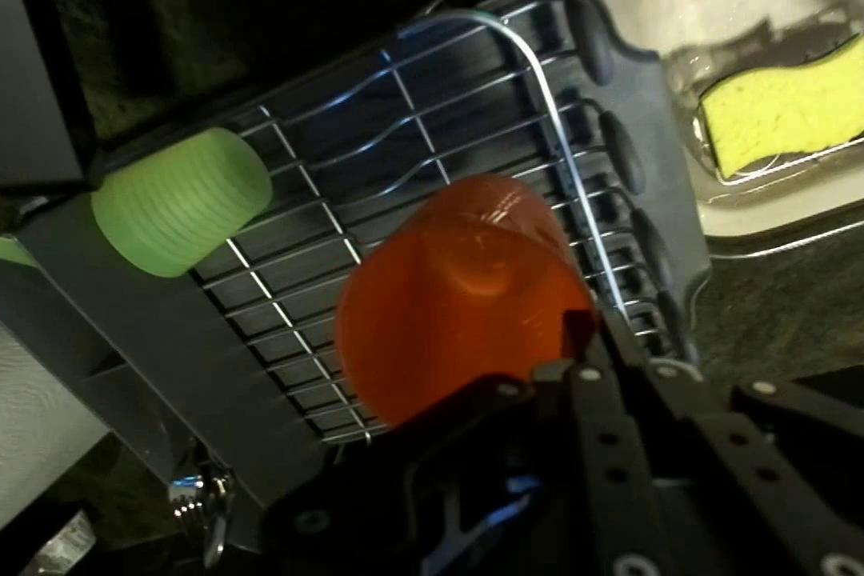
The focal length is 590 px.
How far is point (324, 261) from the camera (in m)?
0.452
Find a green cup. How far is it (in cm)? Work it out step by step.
Position in the image: (180, 201)
Endpoints: (113, 248), (251, 147)
Size in the image = √((251 − 113)² + (248 − 147)²) = 171 px
Physical size ≈ 10.3 cm
Depth = focal length × physical size / size in the image = 590 × 10.3 / 171 = 35.5 cm
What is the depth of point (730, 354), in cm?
51.3
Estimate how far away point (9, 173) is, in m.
0.230
